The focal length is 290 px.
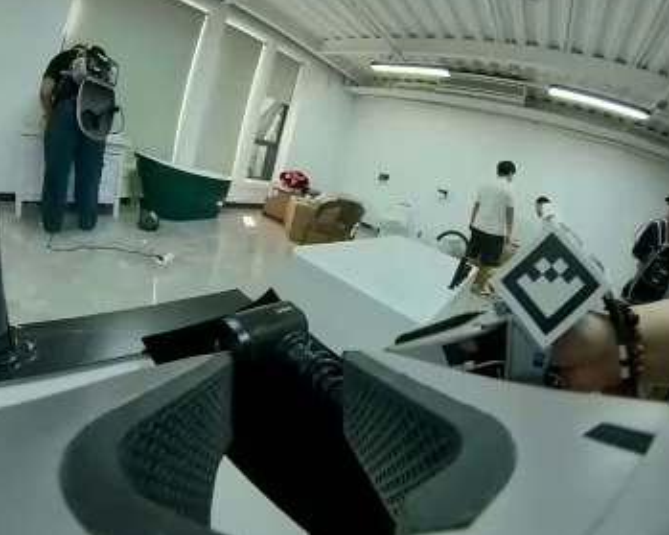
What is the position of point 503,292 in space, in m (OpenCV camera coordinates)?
(0.125, 0.021, 0.207)

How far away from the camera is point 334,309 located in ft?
4.477

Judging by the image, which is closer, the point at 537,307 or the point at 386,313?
the point at 537,307

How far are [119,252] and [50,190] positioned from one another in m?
0.742

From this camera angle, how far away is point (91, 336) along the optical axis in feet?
1.013

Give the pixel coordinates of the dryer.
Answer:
(259, 330)

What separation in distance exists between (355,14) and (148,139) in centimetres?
299.4

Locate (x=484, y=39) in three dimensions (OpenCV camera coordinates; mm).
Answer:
(1834, -2520, 2576)

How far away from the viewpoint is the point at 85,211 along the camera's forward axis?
1863 mm

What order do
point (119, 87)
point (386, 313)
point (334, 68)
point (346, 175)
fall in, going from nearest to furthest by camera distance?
point (386, 313)
point (119, 87)
point (334, 68)
point (346, 175)

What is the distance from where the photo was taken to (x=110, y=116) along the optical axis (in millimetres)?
1608

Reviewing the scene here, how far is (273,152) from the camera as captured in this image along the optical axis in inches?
182.85

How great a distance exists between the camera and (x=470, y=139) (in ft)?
14.125

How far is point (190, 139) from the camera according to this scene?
3210 mm

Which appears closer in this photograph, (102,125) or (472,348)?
(472,348)

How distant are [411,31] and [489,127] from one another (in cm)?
206.9

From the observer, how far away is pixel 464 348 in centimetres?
23.4

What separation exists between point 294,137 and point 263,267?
298.1cm
